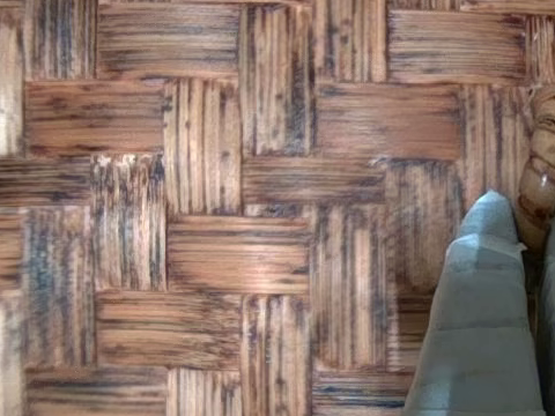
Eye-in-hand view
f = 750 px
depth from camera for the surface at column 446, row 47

14.1 centimetres

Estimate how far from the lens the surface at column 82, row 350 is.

15.1 centimetres

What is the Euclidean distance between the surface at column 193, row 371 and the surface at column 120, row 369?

1.3 centimetres

